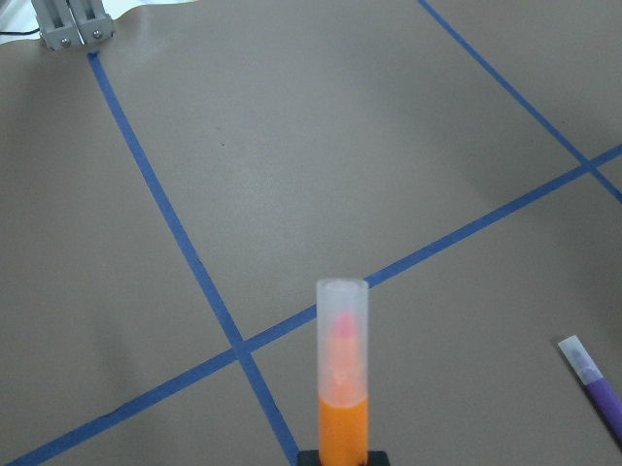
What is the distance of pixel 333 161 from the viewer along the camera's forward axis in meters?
0.44

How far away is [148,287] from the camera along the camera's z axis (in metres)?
0.36

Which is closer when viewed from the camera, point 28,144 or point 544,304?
point 544,304

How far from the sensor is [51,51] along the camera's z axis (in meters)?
0.47

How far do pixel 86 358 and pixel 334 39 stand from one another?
1.377 ft

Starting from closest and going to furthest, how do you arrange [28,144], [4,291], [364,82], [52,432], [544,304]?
[52,432]
[4,291]
[544,304]
[28,144]
[364,82]

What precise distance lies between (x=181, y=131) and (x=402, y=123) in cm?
22.4

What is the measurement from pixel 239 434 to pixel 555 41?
1.896ft

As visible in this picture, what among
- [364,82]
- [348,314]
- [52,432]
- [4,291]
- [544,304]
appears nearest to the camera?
[348,314]

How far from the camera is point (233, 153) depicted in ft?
1.41

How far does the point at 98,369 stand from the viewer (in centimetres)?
32.3

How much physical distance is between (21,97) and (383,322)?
40.4 cm

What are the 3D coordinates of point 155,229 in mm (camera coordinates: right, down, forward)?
(-132, -5, 382)

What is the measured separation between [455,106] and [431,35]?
0.379ft

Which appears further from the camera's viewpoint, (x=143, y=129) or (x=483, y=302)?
(x=143, y=129)

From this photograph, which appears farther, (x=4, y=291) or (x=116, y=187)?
(x=116, y=187)

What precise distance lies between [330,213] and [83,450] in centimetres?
25.9

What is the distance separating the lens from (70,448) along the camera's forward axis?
29.7 centimetres

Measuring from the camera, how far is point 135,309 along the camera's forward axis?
0.35 meters

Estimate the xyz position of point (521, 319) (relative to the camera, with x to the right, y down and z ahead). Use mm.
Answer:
(174, 70, 373)

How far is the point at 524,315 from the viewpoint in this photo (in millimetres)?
375

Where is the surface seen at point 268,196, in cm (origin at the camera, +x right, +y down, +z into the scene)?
(-3.8, -3.5, 40.9)

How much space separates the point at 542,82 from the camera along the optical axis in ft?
1.71
